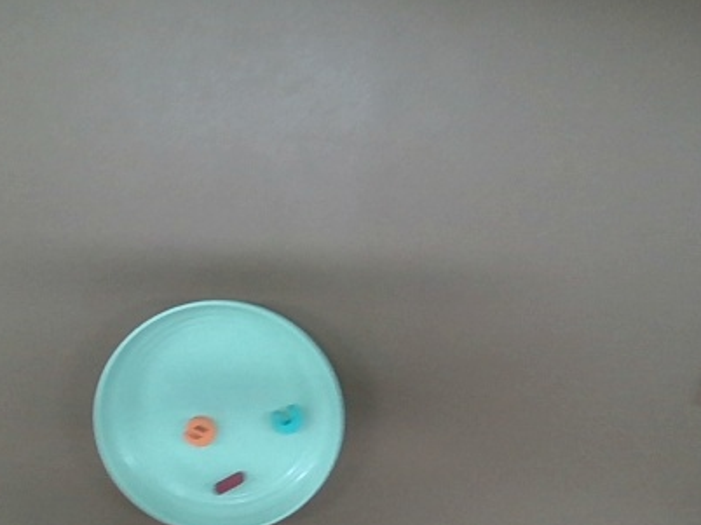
Q1. Checking: how far is the green plate at <154, 361> from my camera right now?
A1. Roughly 533 millimeters from the viewpoint.

Q2. Using depth, how far is the spot at <508, 503> from the green plate at <154, 361>?
A2. Just about 326 millimeters.

Q3. How far is the spot at <543, 524> to the spot at <335, 334>?
A3. 252 millimeters or so.

Q4. dist the spot at <401, 164> to the spot at <180, 192>?
A4. Estimated: 174 millimeters.

Q5. From the camera, how far is the spot at <335, 334>?
A5. Depth: 550 millimeters.

